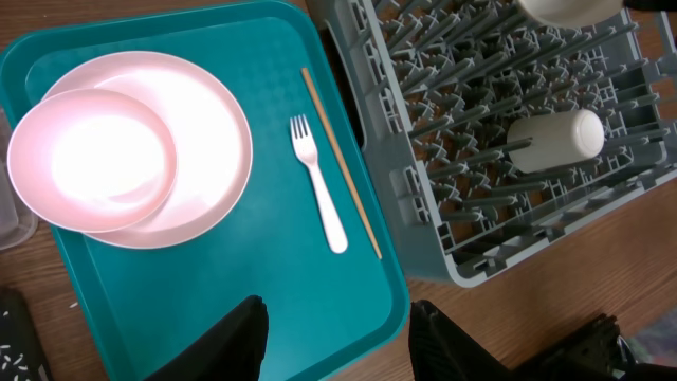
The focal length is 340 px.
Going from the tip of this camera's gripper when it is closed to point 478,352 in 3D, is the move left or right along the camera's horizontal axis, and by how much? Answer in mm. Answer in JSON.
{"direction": "right", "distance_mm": 27}

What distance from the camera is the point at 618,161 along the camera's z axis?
21.90 inches

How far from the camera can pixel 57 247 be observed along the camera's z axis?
307mm

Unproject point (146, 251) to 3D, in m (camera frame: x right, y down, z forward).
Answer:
(-0.186, 0.058, 0.329)

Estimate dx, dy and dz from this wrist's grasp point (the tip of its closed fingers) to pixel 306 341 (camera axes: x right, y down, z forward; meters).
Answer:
(-0.035, 0.130, 0.280)

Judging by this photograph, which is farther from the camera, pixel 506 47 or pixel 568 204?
pixel 506 47

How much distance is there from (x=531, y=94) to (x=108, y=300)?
57.7 cm

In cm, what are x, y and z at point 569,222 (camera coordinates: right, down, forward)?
(27.1, 3.7, 40.1)

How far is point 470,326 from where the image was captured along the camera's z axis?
1.497 ft

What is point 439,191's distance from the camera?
43.3 centimetres

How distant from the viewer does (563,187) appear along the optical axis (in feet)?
1.67

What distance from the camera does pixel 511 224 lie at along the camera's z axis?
459 mm

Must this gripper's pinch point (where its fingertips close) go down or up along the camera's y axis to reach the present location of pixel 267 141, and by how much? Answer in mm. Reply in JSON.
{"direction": "up", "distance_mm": 89}

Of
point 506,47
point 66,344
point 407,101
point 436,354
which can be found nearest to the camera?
point 436,354

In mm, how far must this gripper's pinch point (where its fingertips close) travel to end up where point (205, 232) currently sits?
287

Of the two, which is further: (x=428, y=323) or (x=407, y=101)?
(x=407, y=101)

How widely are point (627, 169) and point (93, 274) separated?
2.410 feet

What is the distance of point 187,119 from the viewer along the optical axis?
0.35 metres

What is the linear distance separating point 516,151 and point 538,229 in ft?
0.34

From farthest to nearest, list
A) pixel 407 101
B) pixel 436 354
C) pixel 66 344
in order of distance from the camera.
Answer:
pixel 407 101
pixel 66 344
pixel 436 354

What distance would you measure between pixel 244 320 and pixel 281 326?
31.6cm

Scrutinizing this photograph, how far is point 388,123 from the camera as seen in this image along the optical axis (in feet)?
1.13

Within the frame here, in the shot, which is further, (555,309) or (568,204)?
(555,309)

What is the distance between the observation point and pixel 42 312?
0.30 meters

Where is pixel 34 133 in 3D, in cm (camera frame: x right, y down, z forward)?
(-24.5, -4.6, 27.4)

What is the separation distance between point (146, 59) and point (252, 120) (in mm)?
113

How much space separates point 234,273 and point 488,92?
0.39 meters
